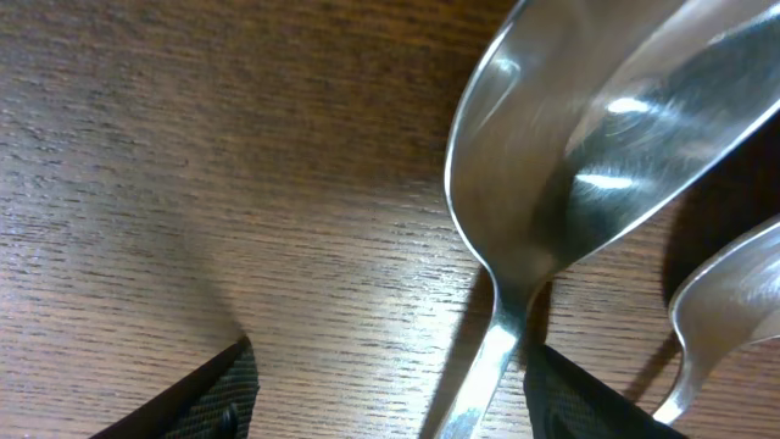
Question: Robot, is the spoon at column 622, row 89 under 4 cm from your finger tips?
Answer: No.

